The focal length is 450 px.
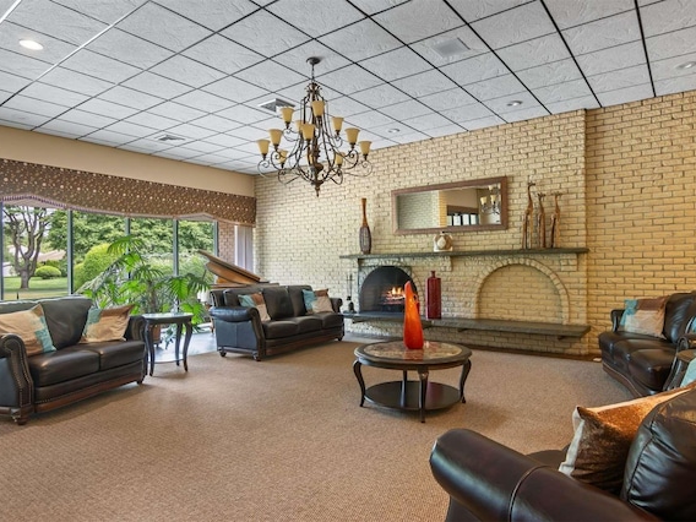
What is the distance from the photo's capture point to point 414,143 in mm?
7170

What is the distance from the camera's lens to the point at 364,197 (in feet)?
25.4

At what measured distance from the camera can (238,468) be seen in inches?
110

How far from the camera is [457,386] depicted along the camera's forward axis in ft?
14.4

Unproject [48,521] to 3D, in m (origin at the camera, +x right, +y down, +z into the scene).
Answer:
(-1.46, 1.28, 2.28)

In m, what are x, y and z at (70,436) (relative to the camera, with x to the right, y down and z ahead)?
(-2.02, 1.28, 3.39)

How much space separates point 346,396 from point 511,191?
12.5 ft

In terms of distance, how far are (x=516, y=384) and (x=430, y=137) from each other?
3.98 metres

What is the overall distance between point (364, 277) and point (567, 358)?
3.45 meters

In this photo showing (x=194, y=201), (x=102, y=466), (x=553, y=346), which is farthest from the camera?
(x=194, y=201)

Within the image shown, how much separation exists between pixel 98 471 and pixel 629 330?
4673 mm

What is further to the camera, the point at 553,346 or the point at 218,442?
the point at 553,346

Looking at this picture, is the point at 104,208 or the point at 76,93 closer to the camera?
the point at 76,93

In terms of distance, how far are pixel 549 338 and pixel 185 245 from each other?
639cm

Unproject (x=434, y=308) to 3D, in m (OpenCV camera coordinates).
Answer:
(1.28, 0.70, 6.67)

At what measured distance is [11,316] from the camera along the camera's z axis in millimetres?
4125

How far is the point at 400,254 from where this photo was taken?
7077 mm

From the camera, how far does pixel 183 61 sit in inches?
166

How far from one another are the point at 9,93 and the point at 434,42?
4.45 m

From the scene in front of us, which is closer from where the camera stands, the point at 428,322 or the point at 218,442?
the point at 218,442

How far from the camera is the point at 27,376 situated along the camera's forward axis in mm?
3729

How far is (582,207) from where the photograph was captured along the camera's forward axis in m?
5.71

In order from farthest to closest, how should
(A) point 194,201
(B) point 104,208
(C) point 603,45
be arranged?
(A) point 194,201, (B) point 104,208, (C) point 603,45
